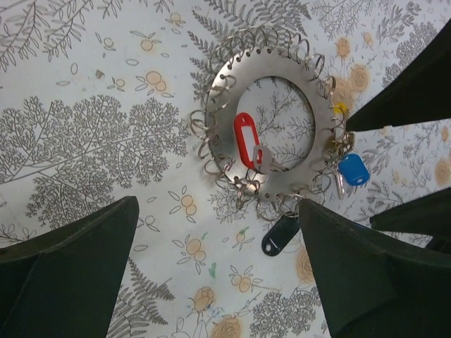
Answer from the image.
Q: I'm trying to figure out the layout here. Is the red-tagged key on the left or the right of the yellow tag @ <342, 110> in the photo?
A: Left
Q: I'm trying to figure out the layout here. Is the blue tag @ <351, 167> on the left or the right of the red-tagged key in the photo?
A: Right
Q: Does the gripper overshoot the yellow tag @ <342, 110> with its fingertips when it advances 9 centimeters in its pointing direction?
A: No
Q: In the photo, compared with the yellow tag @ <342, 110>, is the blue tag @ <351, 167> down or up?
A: Down
